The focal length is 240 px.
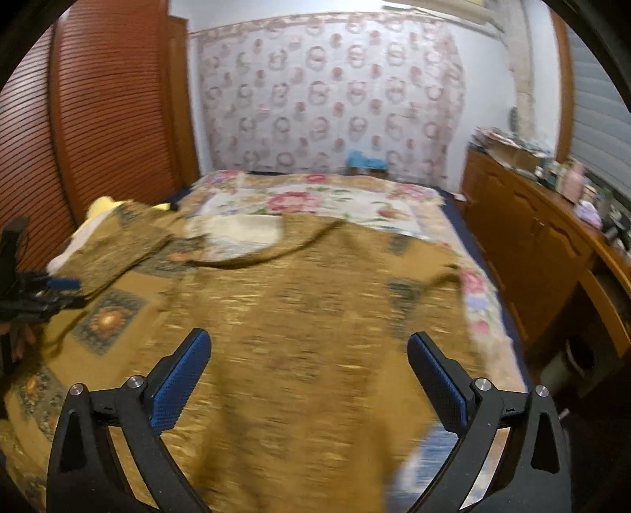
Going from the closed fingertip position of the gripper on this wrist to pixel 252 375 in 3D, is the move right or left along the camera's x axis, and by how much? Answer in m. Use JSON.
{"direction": "left", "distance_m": 0.041}

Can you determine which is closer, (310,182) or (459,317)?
(459,317)

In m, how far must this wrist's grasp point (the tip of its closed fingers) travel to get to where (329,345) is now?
0.07

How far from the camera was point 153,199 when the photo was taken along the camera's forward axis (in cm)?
105.9

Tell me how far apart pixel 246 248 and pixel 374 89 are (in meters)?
1.86

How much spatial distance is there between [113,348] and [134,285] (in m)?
0.10

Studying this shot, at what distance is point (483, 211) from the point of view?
1376 mm

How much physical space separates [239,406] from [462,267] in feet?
2.55

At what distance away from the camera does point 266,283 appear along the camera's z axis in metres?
0.25

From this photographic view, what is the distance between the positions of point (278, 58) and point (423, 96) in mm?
1181

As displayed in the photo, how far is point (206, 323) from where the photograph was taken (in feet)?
0.66

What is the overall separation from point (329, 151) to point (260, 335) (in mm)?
1935

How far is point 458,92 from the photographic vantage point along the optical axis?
1.29 meters

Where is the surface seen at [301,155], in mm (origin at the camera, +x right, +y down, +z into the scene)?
(-59, -893, 1916)

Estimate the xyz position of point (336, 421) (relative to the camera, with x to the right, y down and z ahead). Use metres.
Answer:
(0.019, 0.105, 0.135)

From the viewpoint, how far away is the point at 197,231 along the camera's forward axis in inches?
13.73

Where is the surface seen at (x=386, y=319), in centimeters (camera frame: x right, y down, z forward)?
(7.0, 5.2, 20.7)

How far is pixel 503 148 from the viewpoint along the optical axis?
102.8cm

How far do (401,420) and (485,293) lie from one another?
0.66 m

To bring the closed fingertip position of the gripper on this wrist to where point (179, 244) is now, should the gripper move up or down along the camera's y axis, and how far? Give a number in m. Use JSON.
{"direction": "up", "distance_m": 0.061}

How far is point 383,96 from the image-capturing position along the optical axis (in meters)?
1.50

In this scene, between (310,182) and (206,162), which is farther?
(206,162)

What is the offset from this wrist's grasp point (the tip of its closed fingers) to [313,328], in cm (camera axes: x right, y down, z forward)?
(0.3, 2.0, 7.2)

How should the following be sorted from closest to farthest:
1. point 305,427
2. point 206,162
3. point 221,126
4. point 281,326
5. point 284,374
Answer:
1. point 305,427
2. point 284,374
3. point 281,326
4. point 221,126
5. point 206,162

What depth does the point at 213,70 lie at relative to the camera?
1.52 metres

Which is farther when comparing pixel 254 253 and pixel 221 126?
pixel 221 126

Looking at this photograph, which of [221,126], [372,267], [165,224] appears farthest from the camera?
[221,126]
